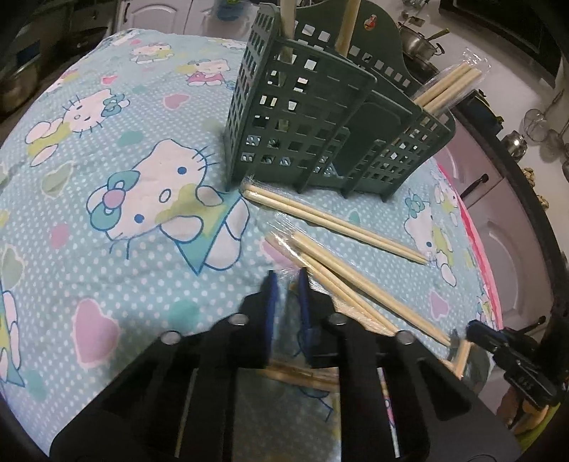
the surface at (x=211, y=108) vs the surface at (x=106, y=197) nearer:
The surface at (x=106, y=197).
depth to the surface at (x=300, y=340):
0.11m.
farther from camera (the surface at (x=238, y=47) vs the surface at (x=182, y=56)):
The surface at (x=238, y=47).
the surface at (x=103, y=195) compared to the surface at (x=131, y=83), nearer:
The surface at (x=103, y=195).
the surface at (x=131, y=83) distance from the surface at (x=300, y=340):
0.31m.
